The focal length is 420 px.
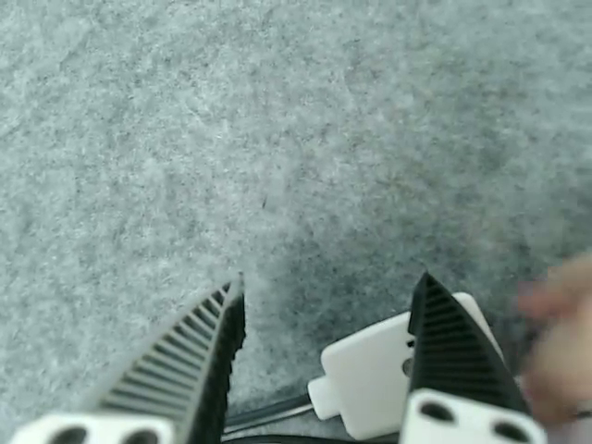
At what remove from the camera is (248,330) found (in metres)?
0.15

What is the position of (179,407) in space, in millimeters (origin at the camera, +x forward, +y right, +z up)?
(82, -22, -36)

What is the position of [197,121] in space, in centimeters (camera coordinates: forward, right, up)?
(17.8, -4.1, 4.3)

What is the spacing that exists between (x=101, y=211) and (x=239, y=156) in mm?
65

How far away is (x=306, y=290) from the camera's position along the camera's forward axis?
0.15 meters

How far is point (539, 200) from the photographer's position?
138mm

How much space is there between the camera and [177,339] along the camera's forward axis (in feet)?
0.33

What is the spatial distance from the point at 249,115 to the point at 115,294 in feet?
0.30

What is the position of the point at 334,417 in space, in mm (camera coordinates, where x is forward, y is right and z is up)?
(138, 13, -64)

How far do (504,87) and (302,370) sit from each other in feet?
0.40

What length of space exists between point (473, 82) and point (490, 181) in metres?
0.04

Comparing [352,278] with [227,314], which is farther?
[352,278]

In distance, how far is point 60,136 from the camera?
0.20 metres

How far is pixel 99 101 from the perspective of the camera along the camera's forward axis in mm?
194

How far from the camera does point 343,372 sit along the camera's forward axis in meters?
0.13

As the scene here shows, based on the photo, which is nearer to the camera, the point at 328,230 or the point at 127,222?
the point at 328,230

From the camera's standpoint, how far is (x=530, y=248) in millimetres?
136

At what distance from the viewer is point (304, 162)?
6.38 inches

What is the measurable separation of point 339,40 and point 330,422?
0.473ft

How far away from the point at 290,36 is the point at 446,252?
0.11 metres

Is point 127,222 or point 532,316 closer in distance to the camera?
point 532,316

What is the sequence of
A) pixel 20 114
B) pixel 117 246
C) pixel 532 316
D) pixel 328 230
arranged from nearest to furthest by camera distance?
pixel 532 316 → pixel 328 230 → pixel 117 246 → pixel 20 114

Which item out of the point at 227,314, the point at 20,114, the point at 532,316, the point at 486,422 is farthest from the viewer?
the point at 20,114
